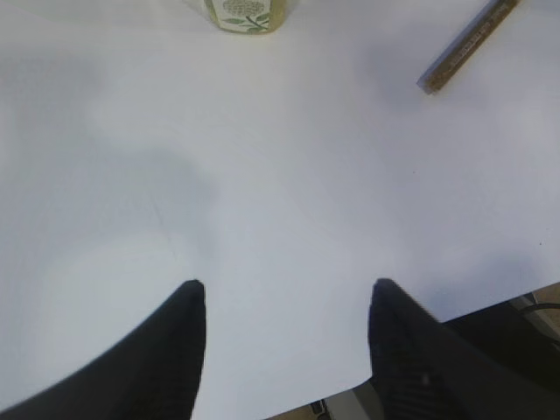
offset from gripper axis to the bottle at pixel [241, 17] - 3 centimetres left, then 8 centimetres up
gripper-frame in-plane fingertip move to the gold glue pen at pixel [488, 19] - 16 centimetres right, then 8 centimetres up
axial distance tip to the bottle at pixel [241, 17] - 23 centimetres
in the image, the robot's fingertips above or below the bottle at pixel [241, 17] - below
